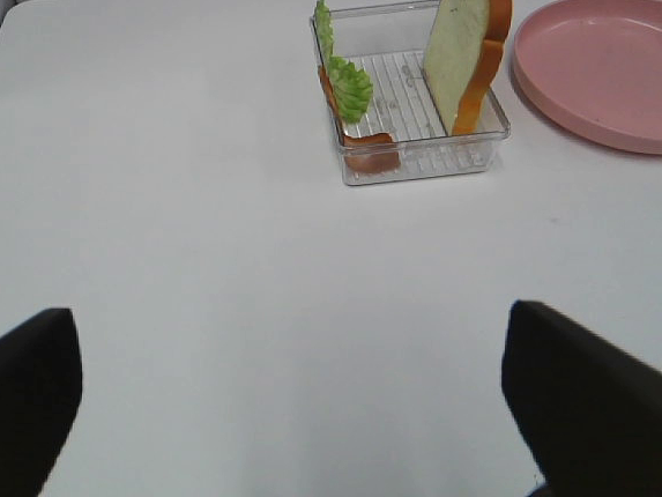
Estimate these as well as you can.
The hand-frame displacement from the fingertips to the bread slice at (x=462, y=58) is 145 millimeters right, 11 millimeters up and 367 millimeters forward.
